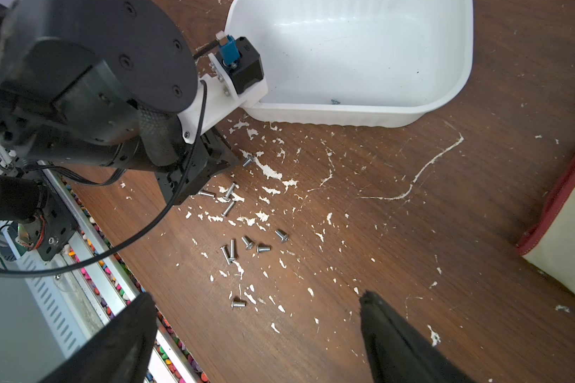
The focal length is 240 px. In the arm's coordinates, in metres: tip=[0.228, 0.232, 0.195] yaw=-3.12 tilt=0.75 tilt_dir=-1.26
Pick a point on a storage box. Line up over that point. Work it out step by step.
Storage box: at (354, 40)
Spot straight below the gripper: (298, 262)
Error right in the image ≈ 0.081 m
Error up in the image ≈ 0.254 m
Image right, in the arm's axes = (cos(yaw), sin(yaw)) = (cos(-3.12), sin(-3.12)) = (-1.000, -0.022)
Image up, in the arm's axes = (-sin(yaw), cos(yaw)) = (0.022, -1.000)
Move = error right × image right + error up × image up = 0.081 × (-1.000, -0.022) + 0.254 × (0.022, -1.000) = (-0.075, -0.256) m
Goal = tip + move = (0.228, 0.232) + (-0.075, -0.256) = (0.153, -0.024) m
Distance to move = √((-0.075)² + (-0.256)²) = 0.267 m
Lined up to begin with (within 0.02 m)? 0.267 ≥ 0.02, so no
